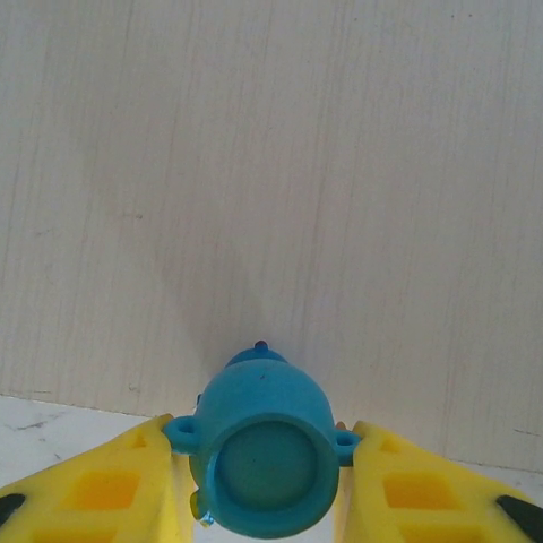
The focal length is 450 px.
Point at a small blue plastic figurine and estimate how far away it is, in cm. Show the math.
Pixel: (267, 449)
Opposite edges: (197, 517), (322, 393)
Span in pixels = √((322 − 197)² + (517 − 393)²) = 176 px
True span ≈ 3.5 cm
Distance = focal length × true span ÷ span in pixels = 450 × 3.5 ÷ 176 = 8.9 cm
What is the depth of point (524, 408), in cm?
17.9
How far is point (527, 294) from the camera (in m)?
0.180
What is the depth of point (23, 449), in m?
0.185
